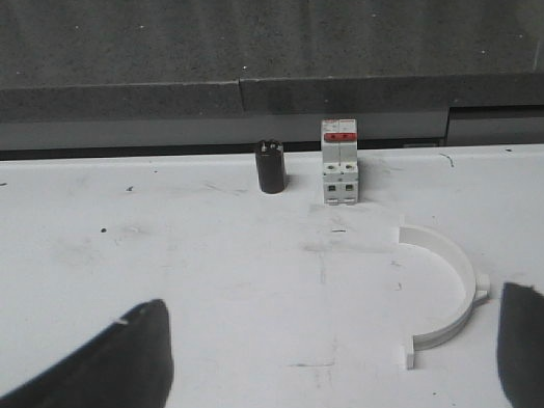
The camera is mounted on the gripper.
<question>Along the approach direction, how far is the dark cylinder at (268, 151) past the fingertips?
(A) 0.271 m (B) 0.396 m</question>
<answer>(B)</answer>
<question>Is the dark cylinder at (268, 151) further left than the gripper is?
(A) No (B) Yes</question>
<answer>(B)</answer>
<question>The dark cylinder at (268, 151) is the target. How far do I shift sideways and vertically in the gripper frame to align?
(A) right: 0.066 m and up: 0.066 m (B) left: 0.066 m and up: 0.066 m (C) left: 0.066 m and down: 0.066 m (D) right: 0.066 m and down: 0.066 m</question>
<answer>(C)</answer>
